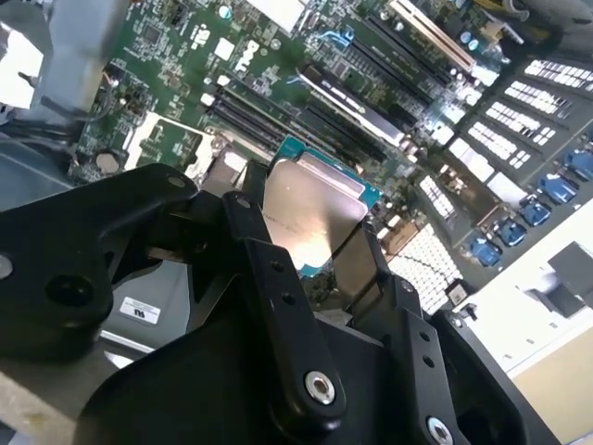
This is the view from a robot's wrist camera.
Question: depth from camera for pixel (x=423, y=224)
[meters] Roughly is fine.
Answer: 0.35

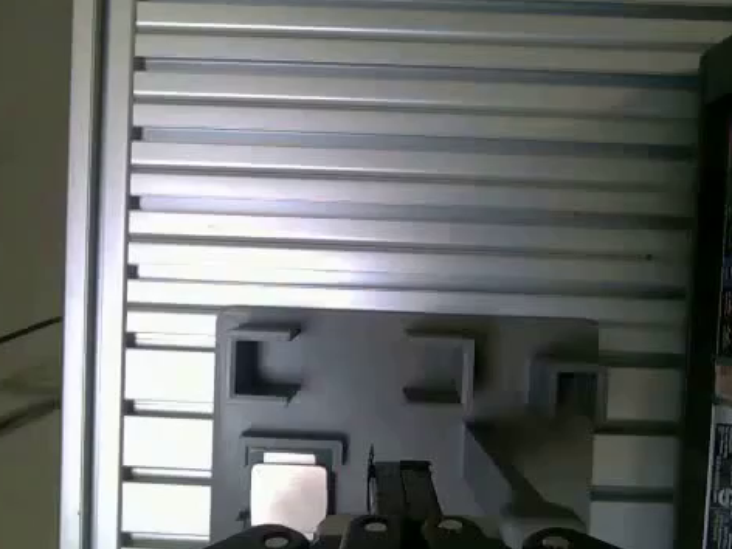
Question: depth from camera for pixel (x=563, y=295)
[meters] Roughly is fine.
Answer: 0.35

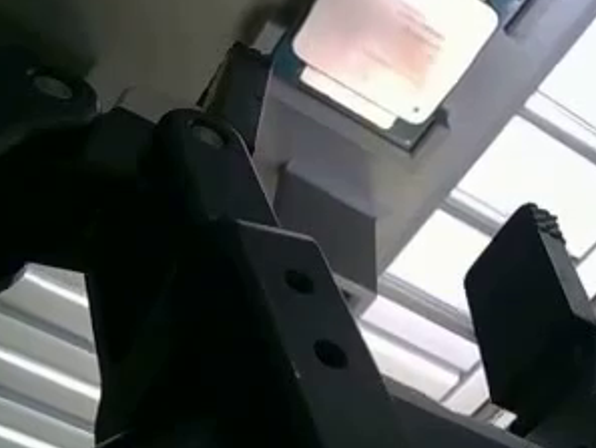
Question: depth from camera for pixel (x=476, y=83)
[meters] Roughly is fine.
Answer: 0.22

